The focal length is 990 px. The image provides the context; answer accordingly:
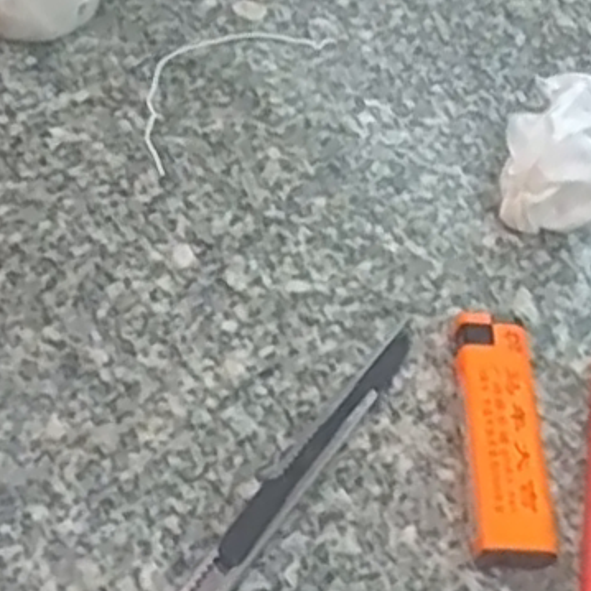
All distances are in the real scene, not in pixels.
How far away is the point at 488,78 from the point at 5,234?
0.197 m

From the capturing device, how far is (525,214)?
1.115ft

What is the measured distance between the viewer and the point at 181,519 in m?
0.283

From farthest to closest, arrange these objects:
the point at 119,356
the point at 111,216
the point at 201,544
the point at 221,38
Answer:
the point at 221,38, the point at 111,216, the point at 119,356, the point at 201,544

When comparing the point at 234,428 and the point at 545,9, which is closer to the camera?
the point at 234,428

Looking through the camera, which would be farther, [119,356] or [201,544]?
[119,356]

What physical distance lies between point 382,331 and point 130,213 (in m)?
0.097

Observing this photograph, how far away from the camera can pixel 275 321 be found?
32.4cm

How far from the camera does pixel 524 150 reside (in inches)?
13.49

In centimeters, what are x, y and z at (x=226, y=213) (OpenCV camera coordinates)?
(-2.4, -2.9, 34.9)

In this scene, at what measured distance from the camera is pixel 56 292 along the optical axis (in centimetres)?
32.3

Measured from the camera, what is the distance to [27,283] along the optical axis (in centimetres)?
32.4

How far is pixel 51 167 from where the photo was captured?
354 millimetres

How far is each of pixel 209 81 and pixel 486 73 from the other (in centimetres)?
11.1

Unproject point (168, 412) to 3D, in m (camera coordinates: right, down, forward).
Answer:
(-0.039, 0.036, 0.302)

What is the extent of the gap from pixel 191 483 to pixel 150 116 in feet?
0.485

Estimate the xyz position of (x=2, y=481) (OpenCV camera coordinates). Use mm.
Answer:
(-85, 54, 284)

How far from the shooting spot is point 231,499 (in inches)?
11.30

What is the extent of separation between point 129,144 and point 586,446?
0.191 m

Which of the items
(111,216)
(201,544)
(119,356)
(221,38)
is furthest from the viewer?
(221,38)

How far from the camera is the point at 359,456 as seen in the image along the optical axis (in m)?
0.298

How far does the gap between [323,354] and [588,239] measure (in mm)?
109

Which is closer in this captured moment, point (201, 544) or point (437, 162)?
point (201, 544)
